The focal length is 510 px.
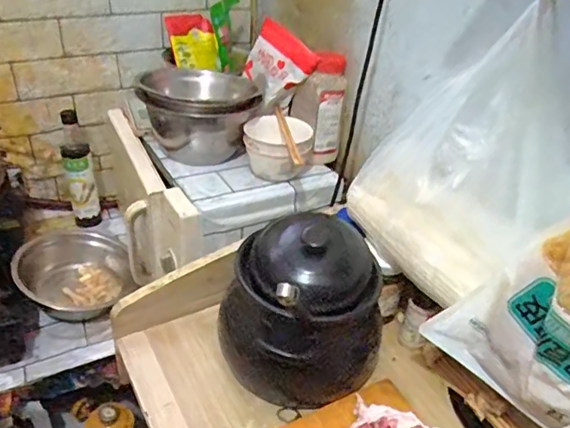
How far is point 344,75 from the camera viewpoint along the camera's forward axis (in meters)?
0.858

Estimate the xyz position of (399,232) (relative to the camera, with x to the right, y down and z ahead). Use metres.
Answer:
(0.142, 0.023, 0.632)

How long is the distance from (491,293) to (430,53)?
1.160 ft

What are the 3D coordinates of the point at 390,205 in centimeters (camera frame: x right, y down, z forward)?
(13.3, -1.1, 64.0)

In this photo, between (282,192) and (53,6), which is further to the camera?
(53,6)

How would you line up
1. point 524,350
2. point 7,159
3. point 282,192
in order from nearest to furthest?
point 524,350 < point 282,192 < point 7,159

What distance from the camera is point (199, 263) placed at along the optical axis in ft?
2.225

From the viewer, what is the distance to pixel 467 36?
2.091ft

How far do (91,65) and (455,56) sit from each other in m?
0.716

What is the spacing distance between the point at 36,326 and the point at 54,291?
11.4 cm

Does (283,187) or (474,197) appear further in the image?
(283,187)

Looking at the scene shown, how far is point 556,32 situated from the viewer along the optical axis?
47.9cm

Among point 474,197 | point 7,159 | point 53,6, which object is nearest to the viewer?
point 474,197

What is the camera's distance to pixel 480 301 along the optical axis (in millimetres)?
530

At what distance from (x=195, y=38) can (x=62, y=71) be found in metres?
0.266

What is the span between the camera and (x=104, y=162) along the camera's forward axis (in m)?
1.112

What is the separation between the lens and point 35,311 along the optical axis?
0.854 metres

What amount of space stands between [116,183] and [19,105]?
10.22 inches

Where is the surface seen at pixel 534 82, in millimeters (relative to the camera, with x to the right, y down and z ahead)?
(244, -129, 499)

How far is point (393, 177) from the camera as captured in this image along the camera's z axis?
639 mm

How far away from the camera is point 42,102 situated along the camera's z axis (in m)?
0.995

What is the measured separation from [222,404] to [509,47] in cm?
49.8

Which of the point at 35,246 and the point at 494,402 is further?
the point at 35,246
